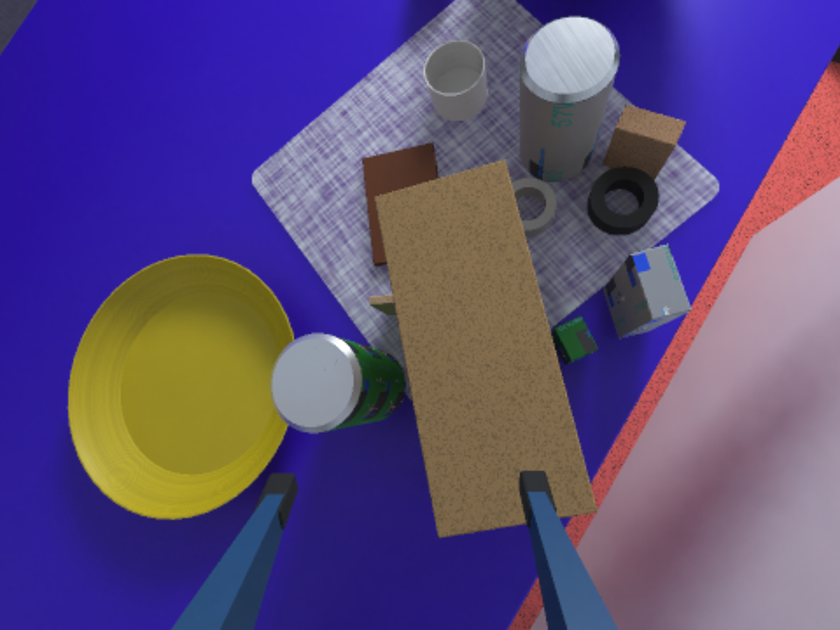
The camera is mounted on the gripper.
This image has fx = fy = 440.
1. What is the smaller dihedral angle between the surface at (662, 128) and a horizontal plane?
0°.
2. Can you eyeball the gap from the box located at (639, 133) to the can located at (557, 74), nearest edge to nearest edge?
1 cm.
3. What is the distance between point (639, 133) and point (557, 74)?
9 cm.
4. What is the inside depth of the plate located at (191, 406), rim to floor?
3 cm.
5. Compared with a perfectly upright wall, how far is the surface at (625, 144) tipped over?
0°.
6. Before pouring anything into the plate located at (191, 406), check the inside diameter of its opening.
24 cm.
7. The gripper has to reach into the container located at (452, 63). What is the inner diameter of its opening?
5 cm.
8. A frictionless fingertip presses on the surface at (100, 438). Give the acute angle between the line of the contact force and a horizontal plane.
52°.
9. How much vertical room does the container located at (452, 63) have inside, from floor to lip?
3 cm.
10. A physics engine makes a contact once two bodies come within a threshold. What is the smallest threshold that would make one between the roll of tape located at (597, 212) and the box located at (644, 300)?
4 cm.
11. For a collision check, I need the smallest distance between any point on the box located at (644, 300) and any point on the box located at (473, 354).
7 cm.
